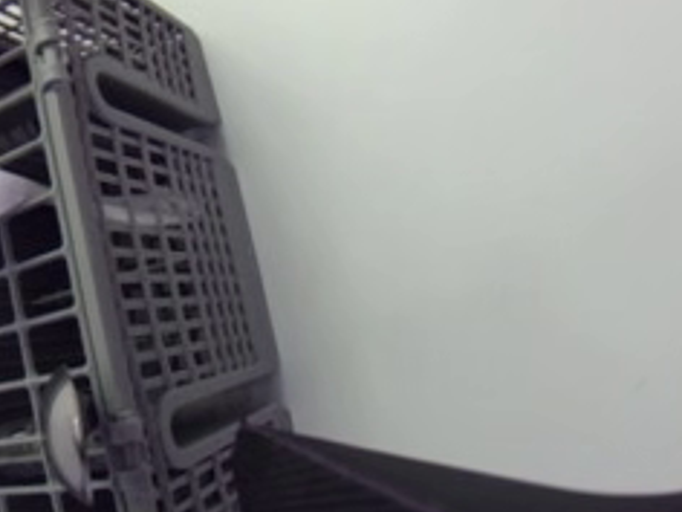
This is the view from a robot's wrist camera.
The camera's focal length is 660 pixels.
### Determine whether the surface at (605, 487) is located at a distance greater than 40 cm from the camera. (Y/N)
N.

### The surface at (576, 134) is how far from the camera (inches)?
About 9 in.

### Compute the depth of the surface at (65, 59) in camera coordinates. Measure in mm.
About 154 mm.

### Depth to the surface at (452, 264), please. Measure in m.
About 0.24 m.

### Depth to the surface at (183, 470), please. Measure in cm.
About 17 cm.

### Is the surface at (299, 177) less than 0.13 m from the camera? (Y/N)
N.

